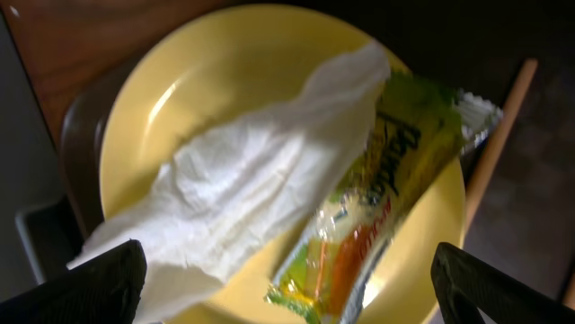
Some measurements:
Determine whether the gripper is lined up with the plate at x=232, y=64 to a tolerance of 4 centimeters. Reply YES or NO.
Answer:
NO
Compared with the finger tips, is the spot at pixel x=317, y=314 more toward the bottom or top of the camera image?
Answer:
The spot at pixel x=317, y=314 is nearer the bottom of the camera image than the finger tips.
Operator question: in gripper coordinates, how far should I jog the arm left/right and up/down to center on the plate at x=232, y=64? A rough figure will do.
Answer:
It's 3 centimeters to the left and 5 centimeters up.
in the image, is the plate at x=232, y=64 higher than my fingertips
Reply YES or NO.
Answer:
YES.
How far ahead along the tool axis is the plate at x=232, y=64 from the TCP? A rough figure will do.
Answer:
8 centimeters from the fingertips.
